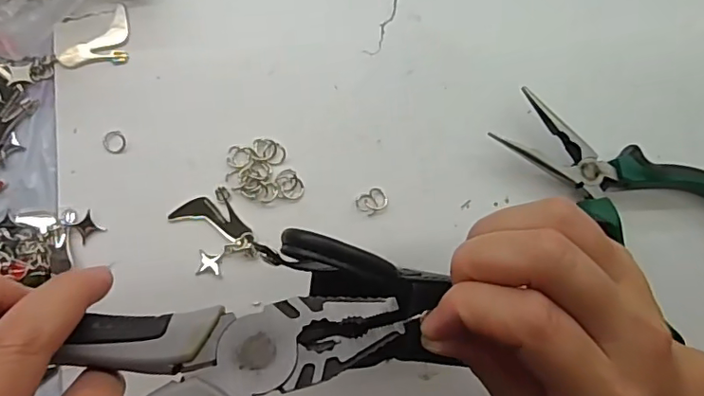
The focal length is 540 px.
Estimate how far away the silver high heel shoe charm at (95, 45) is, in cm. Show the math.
Edges: (58, 63), (126, 7)
Real size ≈ 5.0 cm
Apparent size = √((126 - 58)² + (63 - 7)²) = 88 px
Depth = focal length × real size / apparent size = 540 × 5.0 / 88 = 30.7 cm
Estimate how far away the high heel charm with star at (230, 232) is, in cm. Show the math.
Edges: (167, 217), (283, 262)
Real size ≈ 6.7 cm
Apparent size = √((283 - 167)² + (262 - 217)²) = 124 px
Depth = focal length × real size / apparent size = 540 × 6.7 / 124 = 29.2 cm
